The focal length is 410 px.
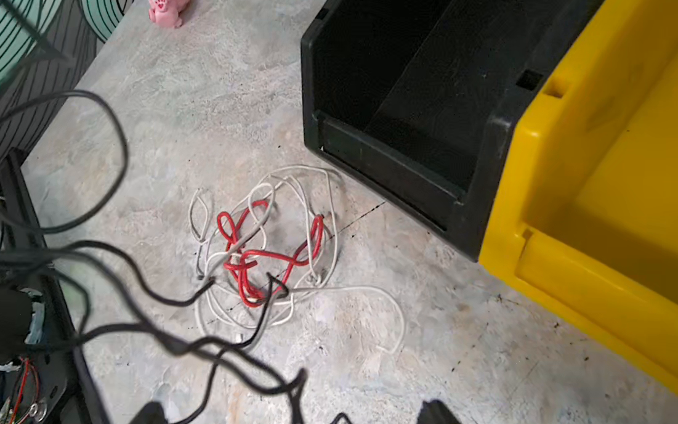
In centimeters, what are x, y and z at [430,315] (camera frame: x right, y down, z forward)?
(4.5, 4.8, 22.3)

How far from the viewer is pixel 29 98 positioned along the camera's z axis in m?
0.531

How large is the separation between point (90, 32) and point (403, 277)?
1.866 ft

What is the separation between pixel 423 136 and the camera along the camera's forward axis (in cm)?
25.3

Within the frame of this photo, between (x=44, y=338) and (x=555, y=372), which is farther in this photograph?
(x=44, y=338)

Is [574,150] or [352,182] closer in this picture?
[574,150]

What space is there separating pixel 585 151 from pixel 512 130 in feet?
0.160

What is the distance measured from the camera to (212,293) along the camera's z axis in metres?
0.292

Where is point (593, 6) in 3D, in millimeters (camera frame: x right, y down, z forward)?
(87, -67, 152)

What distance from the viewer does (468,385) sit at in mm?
206

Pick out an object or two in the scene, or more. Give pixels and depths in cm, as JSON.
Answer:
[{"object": "black bin", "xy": [385, 161], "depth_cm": 21.3}, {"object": "yellow bin", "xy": [640, 205], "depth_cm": 19.5}]

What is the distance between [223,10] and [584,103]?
35.6 centimetres

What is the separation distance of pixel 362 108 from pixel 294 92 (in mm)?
79

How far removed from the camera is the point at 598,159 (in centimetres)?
20.1

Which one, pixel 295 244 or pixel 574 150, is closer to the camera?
pixel 574 150

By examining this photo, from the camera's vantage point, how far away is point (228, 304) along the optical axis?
284 mm

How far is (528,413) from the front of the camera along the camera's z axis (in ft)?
0.635

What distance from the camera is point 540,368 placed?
19.7cm
